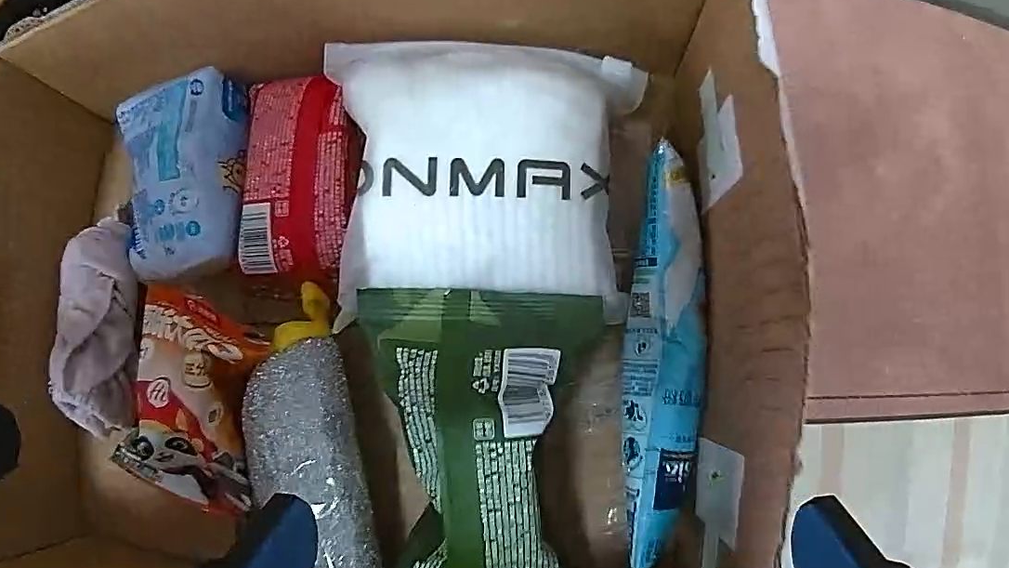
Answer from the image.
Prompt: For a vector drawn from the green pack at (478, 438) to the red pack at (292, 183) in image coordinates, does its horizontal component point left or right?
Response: left

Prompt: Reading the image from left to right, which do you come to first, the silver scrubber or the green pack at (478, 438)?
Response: the silver scrubber

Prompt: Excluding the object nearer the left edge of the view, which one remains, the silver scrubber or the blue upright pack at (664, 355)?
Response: the blue upright pack

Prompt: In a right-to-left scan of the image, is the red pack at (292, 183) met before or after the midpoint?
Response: after

